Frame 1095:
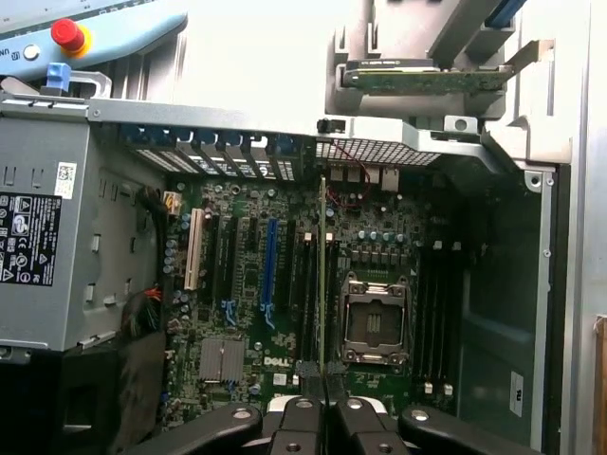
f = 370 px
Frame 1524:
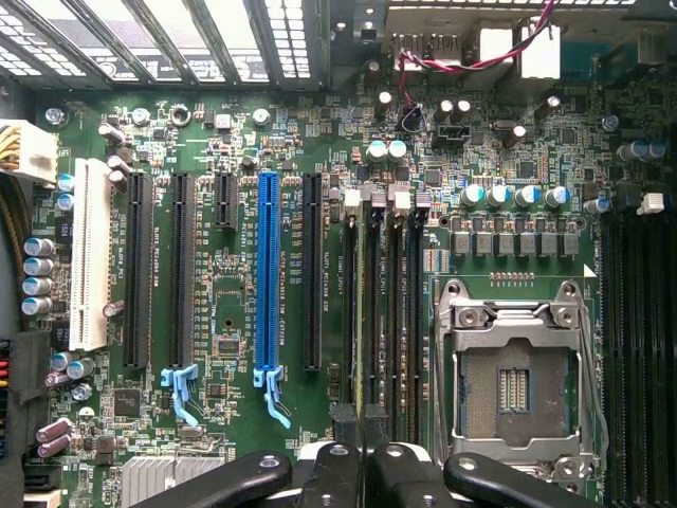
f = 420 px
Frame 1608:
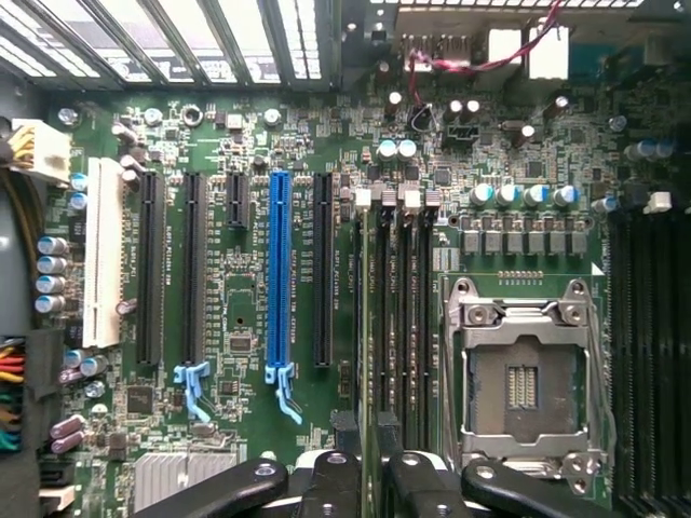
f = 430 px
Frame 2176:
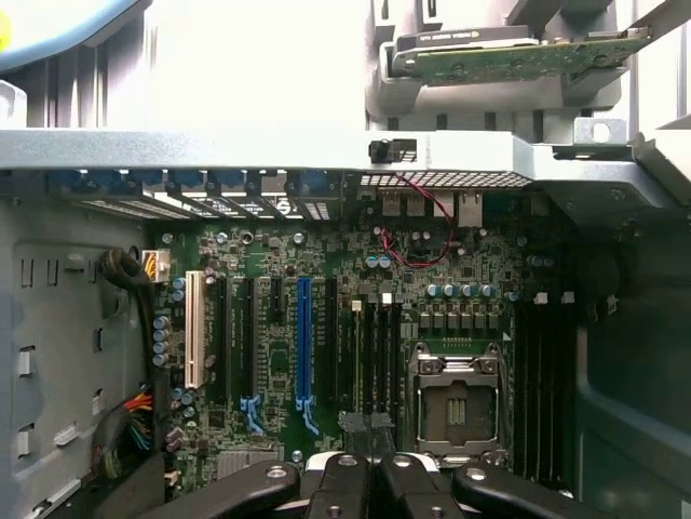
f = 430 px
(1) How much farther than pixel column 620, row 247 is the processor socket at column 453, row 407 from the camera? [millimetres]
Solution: around 48 mm
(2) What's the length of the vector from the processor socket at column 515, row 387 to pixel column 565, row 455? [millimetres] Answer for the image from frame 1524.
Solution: around 38 mm
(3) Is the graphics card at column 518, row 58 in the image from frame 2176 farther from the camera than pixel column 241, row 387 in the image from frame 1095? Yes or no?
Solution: no
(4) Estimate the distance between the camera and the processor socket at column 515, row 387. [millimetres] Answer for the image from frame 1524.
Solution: around 196 mm
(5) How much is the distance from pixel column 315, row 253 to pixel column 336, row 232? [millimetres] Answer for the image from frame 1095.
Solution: around 32 mm
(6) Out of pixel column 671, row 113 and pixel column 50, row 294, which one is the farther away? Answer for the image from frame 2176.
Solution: pixel column 671, row 113
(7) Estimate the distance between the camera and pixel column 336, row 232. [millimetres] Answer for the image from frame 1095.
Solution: around 404 mm
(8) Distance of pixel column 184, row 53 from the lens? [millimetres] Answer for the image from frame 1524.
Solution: around 172 mm
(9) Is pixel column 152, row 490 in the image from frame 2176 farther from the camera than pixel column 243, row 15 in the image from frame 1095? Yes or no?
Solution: no
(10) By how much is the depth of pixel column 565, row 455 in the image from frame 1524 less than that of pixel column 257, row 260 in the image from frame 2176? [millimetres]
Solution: 132 mm
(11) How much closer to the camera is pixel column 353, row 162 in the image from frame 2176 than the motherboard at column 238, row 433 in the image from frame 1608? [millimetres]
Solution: 26 mm
